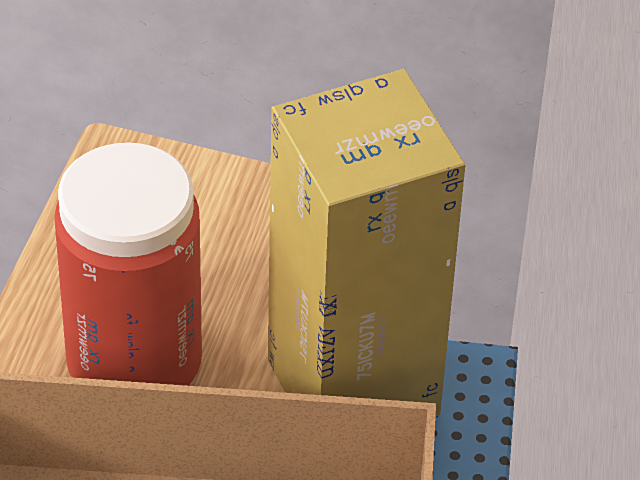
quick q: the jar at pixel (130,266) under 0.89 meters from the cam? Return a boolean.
false
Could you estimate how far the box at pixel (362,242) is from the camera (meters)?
1.18
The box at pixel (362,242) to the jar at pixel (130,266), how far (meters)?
0.12
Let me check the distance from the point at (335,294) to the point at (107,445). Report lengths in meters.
0.15
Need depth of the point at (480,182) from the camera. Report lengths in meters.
1.73
